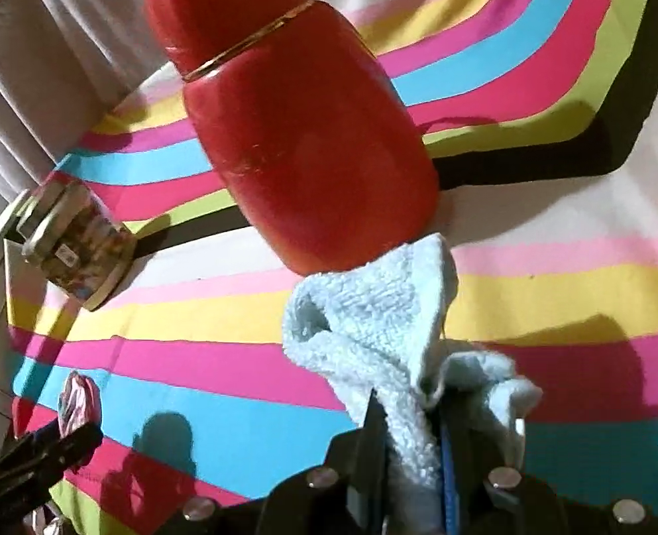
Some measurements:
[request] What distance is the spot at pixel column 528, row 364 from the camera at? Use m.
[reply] 0.180 m, roughly.
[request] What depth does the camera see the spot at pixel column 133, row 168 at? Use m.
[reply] Close to 0.657 m.
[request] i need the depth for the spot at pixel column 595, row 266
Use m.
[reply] Estimated at 0.189 m.
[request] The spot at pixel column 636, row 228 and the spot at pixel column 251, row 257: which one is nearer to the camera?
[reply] I'd say the spot at pixel column 636, row 228.
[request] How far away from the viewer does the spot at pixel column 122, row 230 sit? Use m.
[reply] 0.544 m.
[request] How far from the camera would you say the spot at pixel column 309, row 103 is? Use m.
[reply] 0.200 m, roughly.
